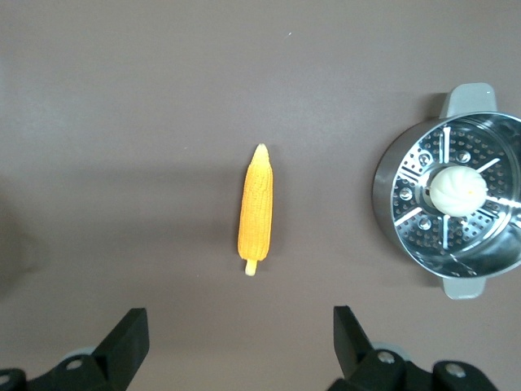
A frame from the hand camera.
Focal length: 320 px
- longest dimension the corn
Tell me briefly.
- Maybe 8.3 inches.
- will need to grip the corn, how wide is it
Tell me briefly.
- Maybe 1.8 inches.
